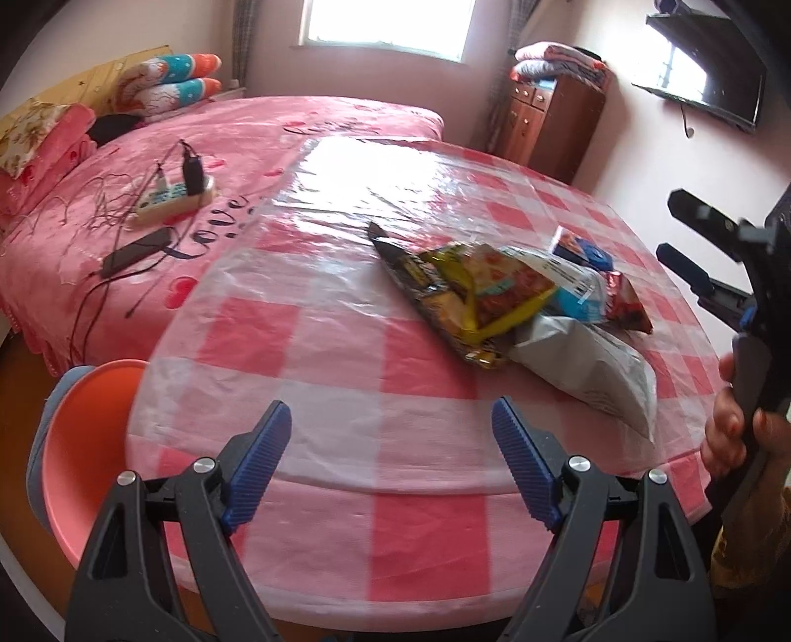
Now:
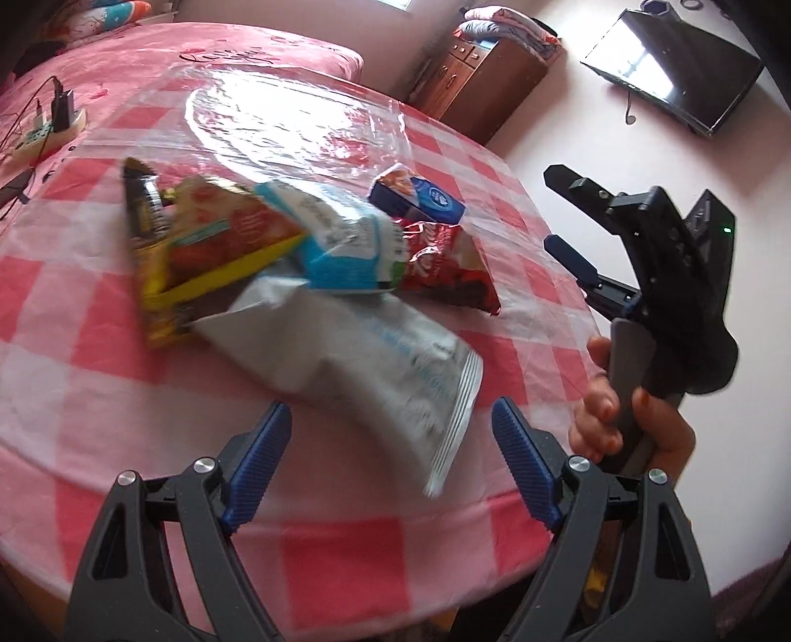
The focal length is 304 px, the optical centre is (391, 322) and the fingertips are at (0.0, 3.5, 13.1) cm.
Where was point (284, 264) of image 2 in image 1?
[545, 308]
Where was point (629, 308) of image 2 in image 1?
[746, 321]
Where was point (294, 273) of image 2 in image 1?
[555, 313]
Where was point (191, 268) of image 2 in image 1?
[495, 312]
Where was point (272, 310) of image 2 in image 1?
[565, 336]
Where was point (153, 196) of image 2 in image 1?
[412, 256]
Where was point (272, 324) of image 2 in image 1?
[561, 346]
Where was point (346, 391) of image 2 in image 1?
[608, 385]
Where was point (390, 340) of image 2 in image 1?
[618, 350]
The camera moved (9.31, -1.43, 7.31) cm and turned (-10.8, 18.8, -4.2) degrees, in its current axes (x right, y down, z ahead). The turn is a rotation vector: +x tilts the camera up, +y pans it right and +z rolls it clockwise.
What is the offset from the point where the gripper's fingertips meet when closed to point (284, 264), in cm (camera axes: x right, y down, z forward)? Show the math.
In image 1: (545, 308)
Lens distortion: too large to triangulate
Depth by eye ≈ 13.2 cm
Right of the camera ≈ -4.9 cm
Down from the camera ≈ -2.7 cm
Offset = (right, down, depth) - fingertips = (-4.9, -2.7, 13.2) - (0.0, 3.5, 13.1) = (-4.9, -6.2, 0.1) cm
Would the fingertips close on that exact spot? no
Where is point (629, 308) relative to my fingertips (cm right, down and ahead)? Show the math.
In image 1: (746, 321)
Lens distortion: too large to triangulate
Depth by eye ≈ 14.7 cm
Right of the camera ≈ 14.9 cm
Down from the camera ≈ -0.9 cm
Offset = (right, down, depth) - fingertips = (14.9, -0.9, 14.7) - (0.0, 3.5, 13.1) = (14.9, -4.4, 1.6) cm
Would the fingertips close on that exact spot? no
